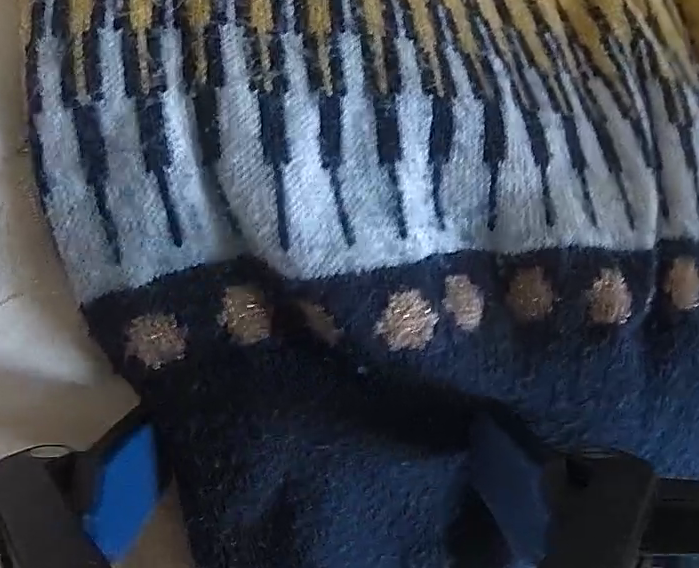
1. Length of the straight line joining the spot at pixel (404, 240) and the spot at pixel (653, 529) in cm? Return JSON.
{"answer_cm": 6.7}
2. Nearer to camera: the spot at pixel (579, 475), or the spot at pixel (331, 330)? Return JSON.
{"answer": "spot at pixel (579, 475)"}
3. Is the separation between the spot at pixel (653, 529) and the camera under 4 centimetres? Return JSON.
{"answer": false}
4. Give the 3D distance separating the spot at pixel (579, 475) and the spot at pixel (673, 496). In cm, please. Return JSON.
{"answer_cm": 1.4}
5. I'd like the distance from the camera to the spot at pixel (404, 240). In cm, please. Return JSON.
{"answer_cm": 13.1}
6. Next, the distance between the spot at pixel (533, 437) and the spot at pixel (331, 330). In cm, please. Return JSON.
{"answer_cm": 3.8}
7. the depth at the spot at pixel (533, 437) in cm? Return JSON.
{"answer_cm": 11.6}
8. What is the depth value of the spot at pixel (40, 471) in cm? Return JSON.
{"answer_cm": 8.8}
